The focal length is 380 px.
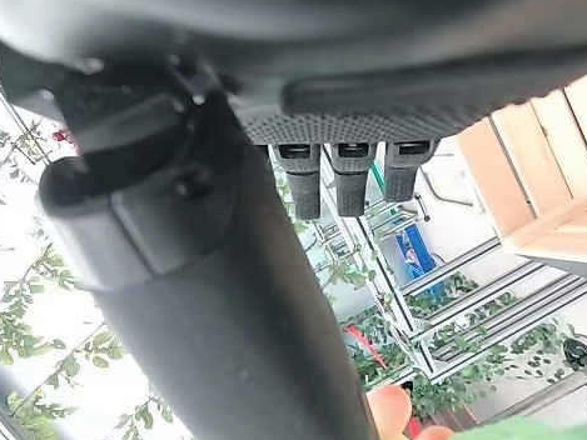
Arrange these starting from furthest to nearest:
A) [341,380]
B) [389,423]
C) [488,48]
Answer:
1. [389,423]
2. [341,380]
3. [488,48]

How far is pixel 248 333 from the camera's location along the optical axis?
6.3cm

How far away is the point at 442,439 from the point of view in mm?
160

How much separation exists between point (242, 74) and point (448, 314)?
1.197m

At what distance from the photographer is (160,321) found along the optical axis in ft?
0.197

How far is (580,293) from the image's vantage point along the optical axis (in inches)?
44.24

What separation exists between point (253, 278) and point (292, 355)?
18 mm

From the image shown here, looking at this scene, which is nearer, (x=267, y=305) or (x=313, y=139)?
(x=267, y=305)

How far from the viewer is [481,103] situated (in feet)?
0.208

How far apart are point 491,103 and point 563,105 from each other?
0.549 metres

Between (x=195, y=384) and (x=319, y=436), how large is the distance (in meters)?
0.030

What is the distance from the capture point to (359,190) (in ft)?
0.573

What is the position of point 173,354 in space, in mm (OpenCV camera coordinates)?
(-20, 23, 62)

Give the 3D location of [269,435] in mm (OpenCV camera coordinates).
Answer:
(-5, 43, 70)

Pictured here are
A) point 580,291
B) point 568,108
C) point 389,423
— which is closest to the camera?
point 389,423

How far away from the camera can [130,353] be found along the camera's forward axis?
67 mm

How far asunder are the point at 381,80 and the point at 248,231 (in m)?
0.031

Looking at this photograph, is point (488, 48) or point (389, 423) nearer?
point (488, 48)

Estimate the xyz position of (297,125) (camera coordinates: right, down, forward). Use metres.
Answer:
(0.001, -0.021, 0.089)

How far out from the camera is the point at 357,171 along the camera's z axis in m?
0.163

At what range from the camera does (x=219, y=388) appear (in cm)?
6.5

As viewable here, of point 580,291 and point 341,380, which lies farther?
point 580,291

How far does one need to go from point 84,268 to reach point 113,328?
0.014 meters
